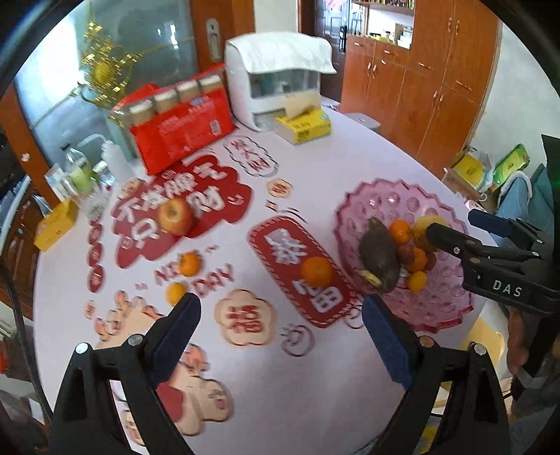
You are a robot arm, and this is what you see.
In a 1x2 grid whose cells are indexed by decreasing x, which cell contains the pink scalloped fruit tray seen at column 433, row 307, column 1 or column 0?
column 0
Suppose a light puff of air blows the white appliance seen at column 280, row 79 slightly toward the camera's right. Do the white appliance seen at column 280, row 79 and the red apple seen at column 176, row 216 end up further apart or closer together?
further apart
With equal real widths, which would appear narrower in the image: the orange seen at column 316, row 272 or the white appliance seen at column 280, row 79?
the white appliance
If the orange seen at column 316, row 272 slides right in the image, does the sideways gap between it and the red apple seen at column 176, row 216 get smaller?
no
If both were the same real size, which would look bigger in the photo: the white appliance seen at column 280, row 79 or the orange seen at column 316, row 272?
the orange
